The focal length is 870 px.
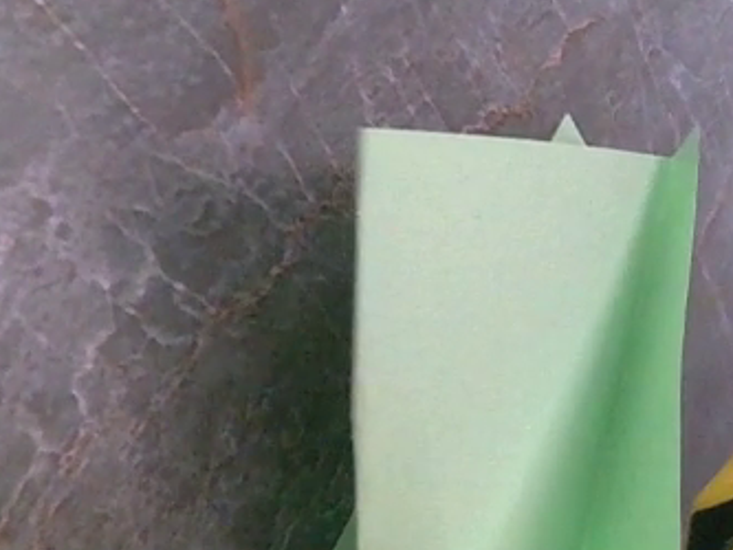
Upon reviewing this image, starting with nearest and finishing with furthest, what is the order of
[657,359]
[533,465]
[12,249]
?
[12,249]
[533,465]
[657,359]

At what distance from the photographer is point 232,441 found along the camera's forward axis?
9.4 cm

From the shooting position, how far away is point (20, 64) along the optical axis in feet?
0.259

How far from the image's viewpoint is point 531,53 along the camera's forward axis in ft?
0.454

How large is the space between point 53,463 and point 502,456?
0.063m

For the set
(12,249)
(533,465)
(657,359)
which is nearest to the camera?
(12,249)

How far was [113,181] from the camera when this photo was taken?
0.085m

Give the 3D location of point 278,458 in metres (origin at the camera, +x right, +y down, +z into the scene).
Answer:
(-0.010, 0.021, 0.099)

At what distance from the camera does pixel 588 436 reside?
13.6cm

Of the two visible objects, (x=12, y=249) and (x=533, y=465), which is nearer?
(x=12, y=249)

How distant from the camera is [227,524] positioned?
0.305 feet

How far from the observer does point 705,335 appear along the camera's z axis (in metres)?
0.186

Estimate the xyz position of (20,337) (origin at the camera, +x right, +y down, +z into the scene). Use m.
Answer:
(-0.031, 0.006, 0.078)

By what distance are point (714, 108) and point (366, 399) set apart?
12.6 centimetres

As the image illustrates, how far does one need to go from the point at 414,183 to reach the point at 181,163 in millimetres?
30

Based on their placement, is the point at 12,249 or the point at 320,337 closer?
the point at 12,249

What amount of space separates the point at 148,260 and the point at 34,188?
0.043 feet

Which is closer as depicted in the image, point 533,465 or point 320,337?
point 320,337

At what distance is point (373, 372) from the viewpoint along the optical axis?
0.102m

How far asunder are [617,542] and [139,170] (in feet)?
0.318

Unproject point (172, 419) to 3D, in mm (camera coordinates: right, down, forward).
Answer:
(-20, 15, 89)

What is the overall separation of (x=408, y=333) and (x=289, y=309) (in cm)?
1.5

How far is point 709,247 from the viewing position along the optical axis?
188mm
